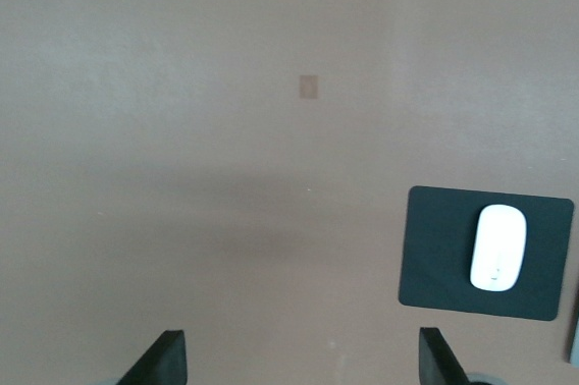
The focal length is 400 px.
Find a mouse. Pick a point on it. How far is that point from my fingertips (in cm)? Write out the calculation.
Where the fingertips would meet: pixel (304, 335), depth ≈ 16.4 cm
Mouse: pixel (499, 248), depth ≈ 50.4 cm
Ahead = object depth − fingertip depth = 50.4 − 16.4 = 34.0 cm
Right of the fingertips ≈ 22.9 cm
Down from the fingertips ≈ 1.6 cm
Total distance = √(ahead² + right² + down²) = √(34.0² + 22.9² + 1.6²) = 41.0 cm
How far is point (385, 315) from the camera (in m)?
0.536
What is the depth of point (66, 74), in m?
0.537
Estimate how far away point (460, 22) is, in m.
0.481
